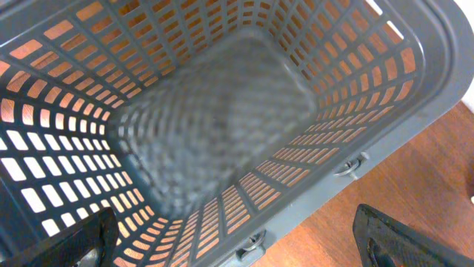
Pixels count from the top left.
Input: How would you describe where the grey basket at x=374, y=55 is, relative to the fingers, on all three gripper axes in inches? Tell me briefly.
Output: It needs 6.5 inches right, 1.2 inches up and 9.1 inches forward.
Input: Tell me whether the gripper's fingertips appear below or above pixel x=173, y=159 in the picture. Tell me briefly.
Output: The gripper's fingertips appear below pixel x=173, y=159 in the picture.
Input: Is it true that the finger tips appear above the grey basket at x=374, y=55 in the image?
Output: No.
